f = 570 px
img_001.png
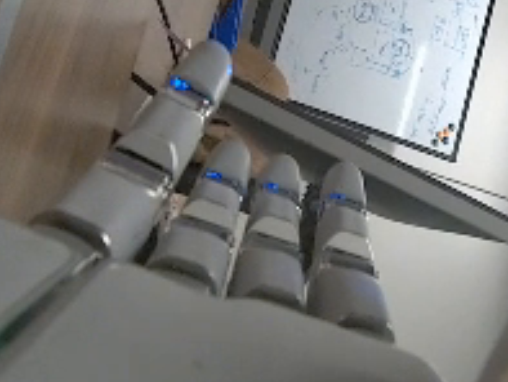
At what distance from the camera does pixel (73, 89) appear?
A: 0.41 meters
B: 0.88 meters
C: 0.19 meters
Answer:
A
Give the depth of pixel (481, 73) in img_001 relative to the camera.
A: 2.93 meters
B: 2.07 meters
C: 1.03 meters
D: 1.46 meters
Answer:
B
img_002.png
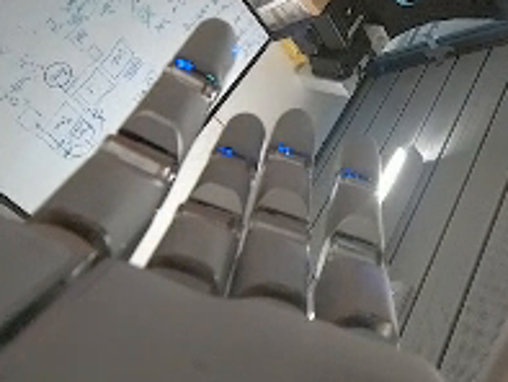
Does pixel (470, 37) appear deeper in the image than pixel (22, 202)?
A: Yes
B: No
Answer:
A
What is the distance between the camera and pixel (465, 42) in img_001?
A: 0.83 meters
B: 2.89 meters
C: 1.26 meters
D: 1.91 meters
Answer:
D
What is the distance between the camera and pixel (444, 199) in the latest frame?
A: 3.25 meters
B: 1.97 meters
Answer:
B
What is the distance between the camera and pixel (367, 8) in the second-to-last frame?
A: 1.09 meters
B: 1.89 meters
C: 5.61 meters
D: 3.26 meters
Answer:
B
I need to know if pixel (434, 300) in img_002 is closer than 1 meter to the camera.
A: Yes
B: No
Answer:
B
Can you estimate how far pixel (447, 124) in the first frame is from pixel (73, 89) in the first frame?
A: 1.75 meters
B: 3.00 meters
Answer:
A
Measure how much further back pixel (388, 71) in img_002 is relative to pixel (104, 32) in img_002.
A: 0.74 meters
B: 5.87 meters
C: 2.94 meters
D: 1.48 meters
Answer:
A
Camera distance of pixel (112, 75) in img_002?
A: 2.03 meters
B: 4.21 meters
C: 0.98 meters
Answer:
A
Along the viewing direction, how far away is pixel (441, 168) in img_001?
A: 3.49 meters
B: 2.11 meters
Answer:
B
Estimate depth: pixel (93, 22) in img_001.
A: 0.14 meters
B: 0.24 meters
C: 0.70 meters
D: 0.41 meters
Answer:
D
